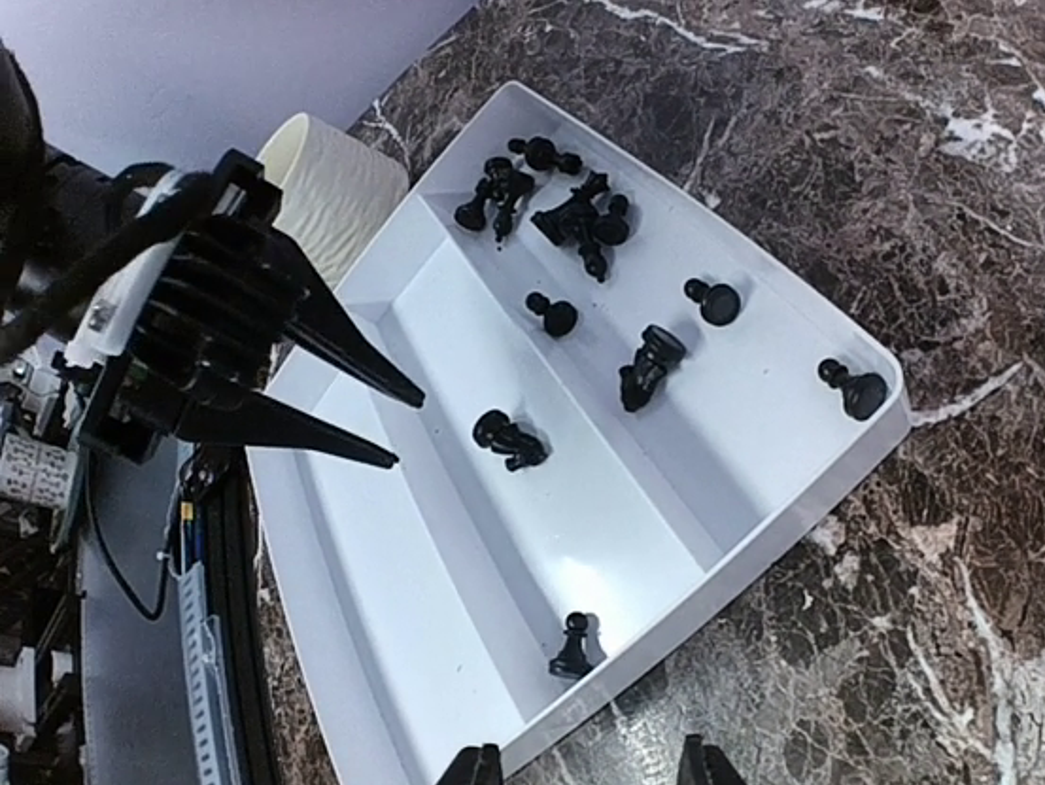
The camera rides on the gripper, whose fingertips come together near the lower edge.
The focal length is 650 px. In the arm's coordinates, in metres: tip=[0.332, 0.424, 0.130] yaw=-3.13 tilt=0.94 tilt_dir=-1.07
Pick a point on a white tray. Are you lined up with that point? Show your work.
White tray: at (649, 557)
Going straight down, the gripper lands at: (788, 716)
Error right in the picture ≈ -0.047 m
Error up in the picture ≈ 0.057 m
Picture right, in the arm's axes = (cos(yaw), sin(yaw)) = (cos(-3.13), sin(-3.13)) = (-1.000, -0.012)
Picture up, in the arm's axes = (-sin(yaw), cos(yaw)) = (0.012, -1.000)
Move = error right × picture right + error up × picture up = -0.047 × (-1.000, -0.012) + 0.057 × (0.012, -1.000) = (0.048, -0.056) m
Goal = tip + move = (0.332, 0.424) + (0.048, -0.056) = (0.380, 0.368) m
Distance to move = √(0.048² + (-0.056)²) = 0.074 m
Lined up (within 0.02 m)? 0.074 ≥ 0.02, so no
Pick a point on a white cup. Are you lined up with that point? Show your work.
White cup: at (342, 188)
Going straight down, the gripper lands at: (788, 716)
Error right in the picture ≈ -0.215 m
Error up in the picture ≈ 0.281 m
Picture right, in the arm's axes = (cos(yaw), sin(yaw)) = (cos(-3.13), sin(-3.13)) = (-1.000, -0.012)
Picture up, in the arm's axes = (-sin(yaw), cos(yaw)) = (0.012, -1.000)
Move = error right × picture right + error up × picture up = -0.215 × (-1.000, -0.012) + 0.281 × (0.012, -1.000) = (0.218, -0.278) m
Goal = tip + move = (0.332, 0.424) + (0.218, -0.278) = (0.550, 0.146) m
Distance to move = √(0.218² + (-0.278)²) = 0.353 m
Lined up (within 0.02 m)? 0.353 ≥ 0.02, so no
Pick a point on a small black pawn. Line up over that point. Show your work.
Small black pawn: at (560, 316)
Going straight down, the gripper lands at: (788, 716)
Error right in the picture ≈ -0.081 m
Error up in the picture ≈ 0.161 m
Picture right, in the arm's axes = (cos(yaw), sin(yaw)) = (cos(-3.13), sin(-3.13)) = (-1.000, -0.012)
Picture up, in the arm's axes = (-sin(yaw), cos(yaw)) = (0.012, -1.000)
Move = error right × picture right + error up × picture up = -0.081 × (-1.000, -0.012) + 0.161 × (0.012, -1.000) = (0.083, -0.160) m
Goal = tip + move = (0.332, 0.424) + (0.083, -0.160) = (0.415, 0.264) m
Distance to move = √(0.083² + (-0.160)²) = 0.180 m
Lined up before moving (within 0.02 m)? 0.180 ≥ 0.02, so no
